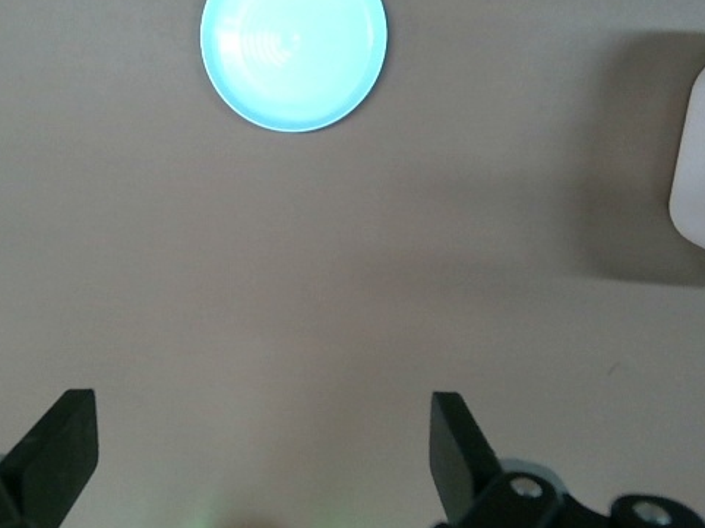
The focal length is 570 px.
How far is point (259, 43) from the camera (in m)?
0.574
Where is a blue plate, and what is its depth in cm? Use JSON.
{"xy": [291, 27], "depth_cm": 56.8}
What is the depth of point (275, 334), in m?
0.646
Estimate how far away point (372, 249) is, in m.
0.619
